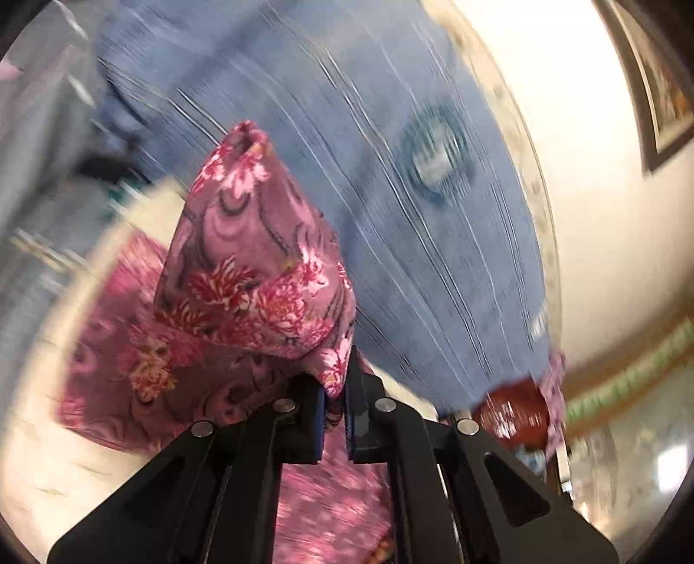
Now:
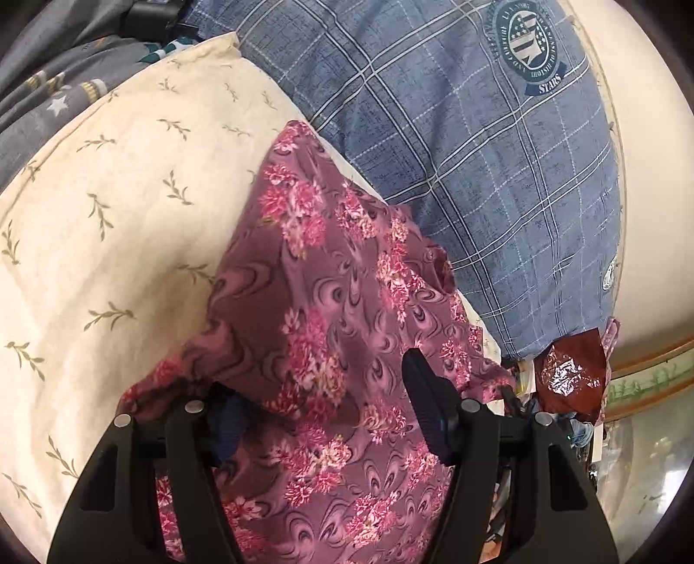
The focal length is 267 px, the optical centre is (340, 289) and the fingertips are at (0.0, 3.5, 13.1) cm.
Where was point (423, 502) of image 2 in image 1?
[359, 539]
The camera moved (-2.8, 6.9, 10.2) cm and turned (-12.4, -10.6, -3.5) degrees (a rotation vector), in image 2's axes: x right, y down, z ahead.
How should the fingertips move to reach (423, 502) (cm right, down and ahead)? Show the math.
Match in image 1: (359, 539)
Lens distortion: too large to triangulate
Depth by eye ~ 19.0 cm
Right of the camera ~ 8.3 cm
Down from the camera ~ 20.9 cm
From the fingertips = (right, down, depth) - fingertips = (8.3, 20.9, 19.0) - (0.0, 3.5, 13.1) = (8.3, 17.4, 5.9) cm
Between the fingers? no
